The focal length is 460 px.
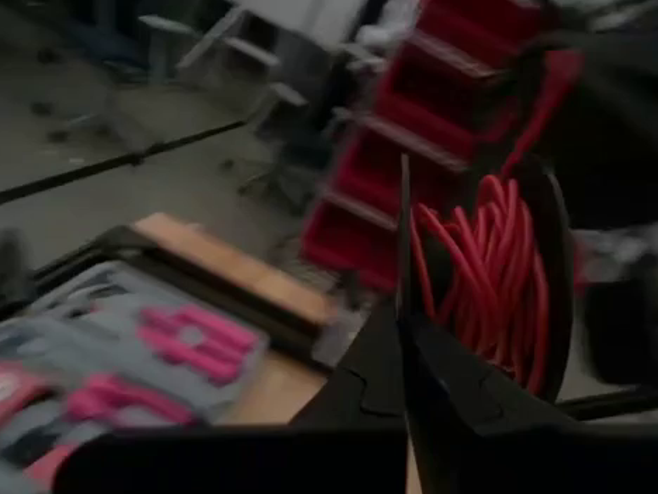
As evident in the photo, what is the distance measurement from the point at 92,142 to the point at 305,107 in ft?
4.201

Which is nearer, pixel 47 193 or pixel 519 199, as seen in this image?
pixel 519 199

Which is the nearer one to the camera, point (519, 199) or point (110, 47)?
point (519, 199)

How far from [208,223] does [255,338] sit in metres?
2.049

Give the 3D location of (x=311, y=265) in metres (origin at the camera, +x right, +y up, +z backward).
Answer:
(-0.070, -0.077, -1.916)

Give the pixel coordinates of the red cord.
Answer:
(487, 269)

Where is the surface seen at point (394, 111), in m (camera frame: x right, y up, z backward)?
(0.241, 0.494, -1.659)

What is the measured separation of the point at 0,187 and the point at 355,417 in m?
2.335

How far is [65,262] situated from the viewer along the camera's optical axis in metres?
0.506

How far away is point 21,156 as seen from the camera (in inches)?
87.51

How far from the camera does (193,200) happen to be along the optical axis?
8.631ft

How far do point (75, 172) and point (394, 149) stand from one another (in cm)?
159.1

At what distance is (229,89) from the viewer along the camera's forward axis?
4.807 meters

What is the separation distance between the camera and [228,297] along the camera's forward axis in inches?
22.90

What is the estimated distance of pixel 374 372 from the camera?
0.234ft

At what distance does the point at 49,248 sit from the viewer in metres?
1.767

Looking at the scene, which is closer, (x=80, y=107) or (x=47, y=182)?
(x=47, y=182)

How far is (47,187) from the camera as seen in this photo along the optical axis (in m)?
2.101
